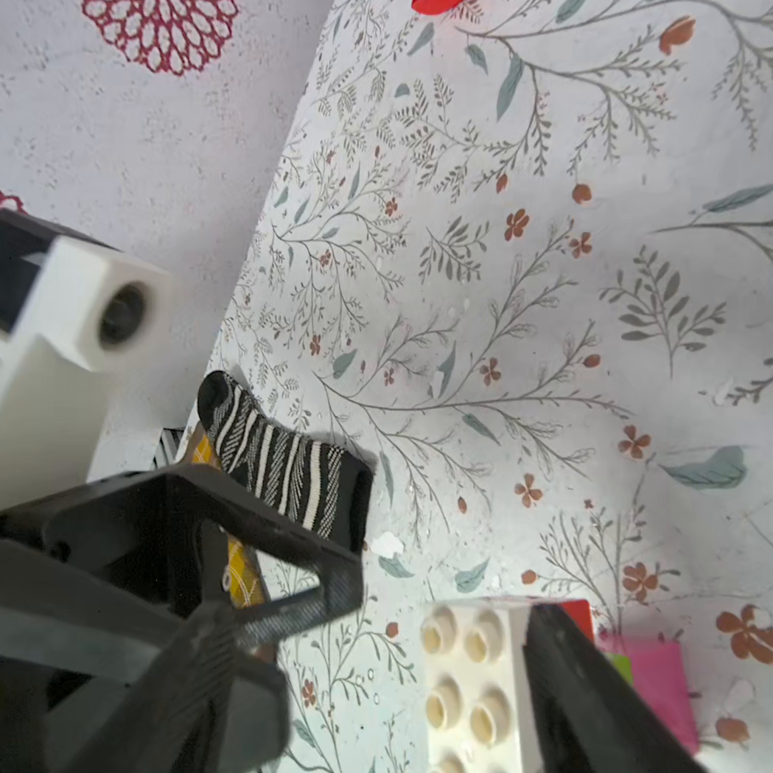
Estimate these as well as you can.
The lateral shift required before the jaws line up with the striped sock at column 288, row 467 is 7.7 cm to the left.
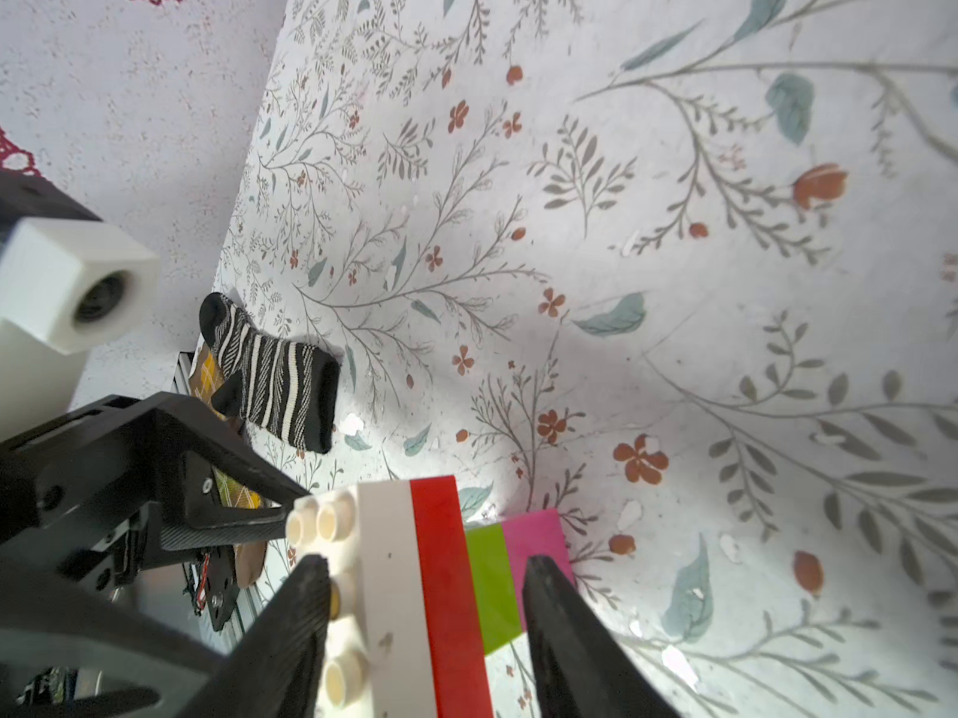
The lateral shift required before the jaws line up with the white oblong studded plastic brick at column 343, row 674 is 1.8 cm to the left.
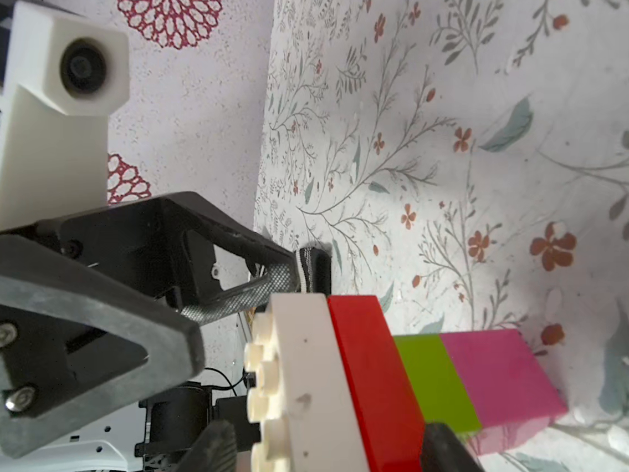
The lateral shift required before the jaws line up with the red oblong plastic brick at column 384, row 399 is 1.6 cm to the right.
